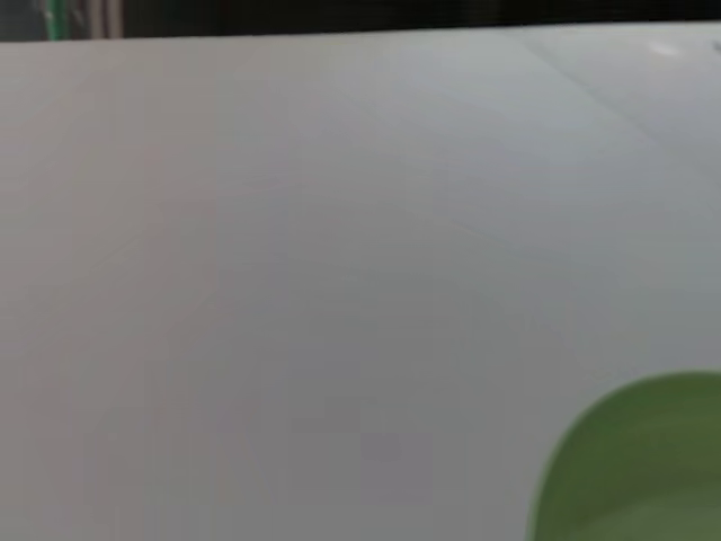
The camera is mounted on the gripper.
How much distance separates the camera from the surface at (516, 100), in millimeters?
507 mm.
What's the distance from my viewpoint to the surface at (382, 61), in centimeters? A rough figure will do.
54 cm.
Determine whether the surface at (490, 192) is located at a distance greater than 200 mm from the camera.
Yes.
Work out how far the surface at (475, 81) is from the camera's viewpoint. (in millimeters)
522 mm.
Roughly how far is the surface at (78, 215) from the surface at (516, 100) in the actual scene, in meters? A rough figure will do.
0.32 m.
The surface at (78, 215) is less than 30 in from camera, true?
Yes.
